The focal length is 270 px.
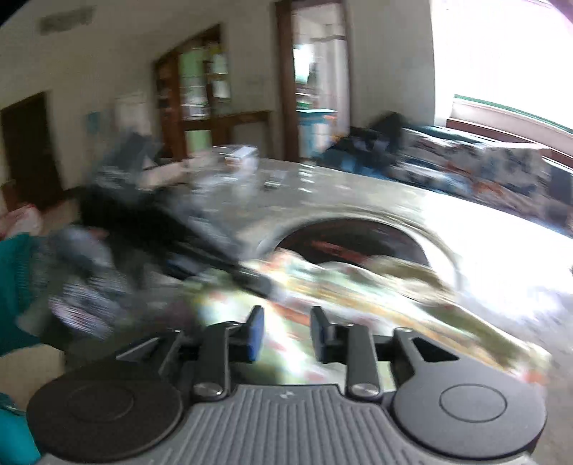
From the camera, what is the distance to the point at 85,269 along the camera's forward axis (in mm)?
149

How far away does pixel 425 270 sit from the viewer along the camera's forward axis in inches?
11.29

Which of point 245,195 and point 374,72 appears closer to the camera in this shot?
point 245,195

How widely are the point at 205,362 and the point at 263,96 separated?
305.3cm

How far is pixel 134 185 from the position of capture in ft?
0.597

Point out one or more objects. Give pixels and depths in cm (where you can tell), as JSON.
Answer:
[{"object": "teal sleeve", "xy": [18, 286]}, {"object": "towel", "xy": [322, 283], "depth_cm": 27.8}]

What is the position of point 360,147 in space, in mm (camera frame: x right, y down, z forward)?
(452, -617, 1494)

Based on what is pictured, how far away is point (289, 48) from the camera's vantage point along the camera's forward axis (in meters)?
2.194

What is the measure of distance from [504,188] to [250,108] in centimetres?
267.4

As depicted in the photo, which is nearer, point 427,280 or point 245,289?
point 245,289

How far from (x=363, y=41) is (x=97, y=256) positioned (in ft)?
8.030

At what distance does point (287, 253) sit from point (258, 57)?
9.665ft

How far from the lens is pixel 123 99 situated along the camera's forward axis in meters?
3.422

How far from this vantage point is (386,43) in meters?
1.566

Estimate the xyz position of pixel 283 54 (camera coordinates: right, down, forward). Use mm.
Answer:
(-34, -1984, 2202)

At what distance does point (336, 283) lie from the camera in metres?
0.274

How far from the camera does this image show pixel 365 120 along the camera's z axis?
6.739 feet

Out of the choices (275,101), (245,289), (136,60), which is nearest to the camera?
(245,289)
